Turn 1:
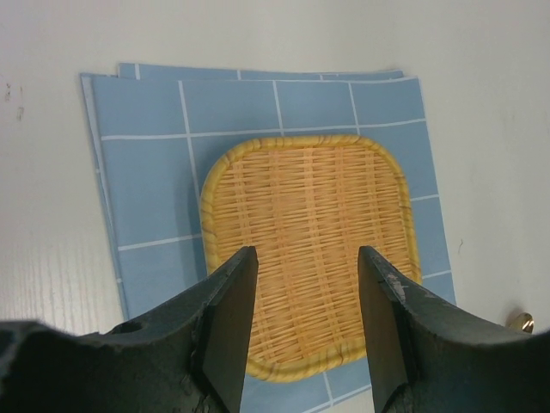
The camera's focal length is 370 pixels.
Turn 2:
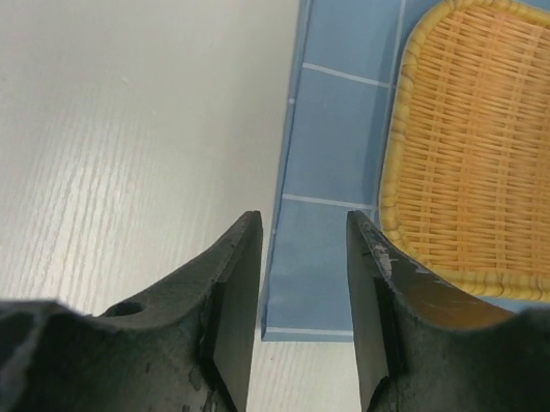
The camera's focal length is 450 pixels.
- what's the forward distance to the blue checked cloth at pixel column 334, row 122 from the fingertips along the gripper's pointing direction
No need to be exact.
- around 12 centimeters
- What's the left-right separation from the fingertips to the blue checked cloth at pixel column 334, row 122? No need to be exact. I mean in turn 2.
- right by 2 centimeters
